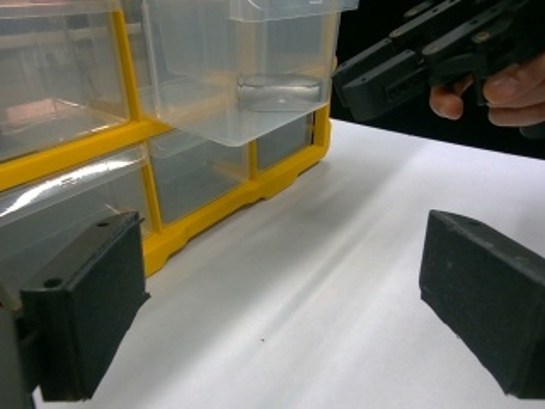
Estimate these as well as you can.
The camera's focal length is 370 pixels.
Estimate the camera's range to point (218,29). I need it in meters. Approx. 0.194 m.
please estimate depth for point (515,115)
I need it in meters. Approx. 0.261 m.
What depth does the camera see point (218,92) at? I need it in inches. Approx. 8.2 in.
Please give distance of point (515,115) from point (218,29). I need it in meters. Approx. 0.208 m.
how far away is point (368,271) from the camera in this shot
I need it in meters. Approx. 0.303 m.
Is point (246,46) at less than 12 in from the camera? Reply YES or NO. YES.
